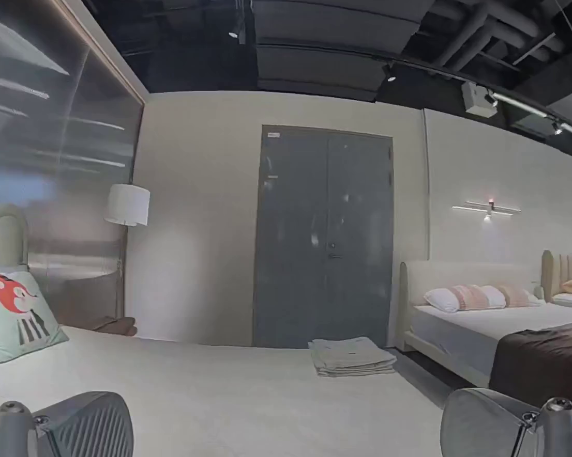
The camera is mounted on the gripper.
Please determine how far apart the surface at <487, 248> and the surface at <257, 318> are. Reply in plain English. It's about 9.3 feet.
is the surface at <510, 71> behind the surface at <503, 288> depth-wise yes
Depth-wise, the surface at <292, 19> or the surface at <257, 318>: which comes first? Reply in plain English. It looks like the surface at <292, 19> is nearer.
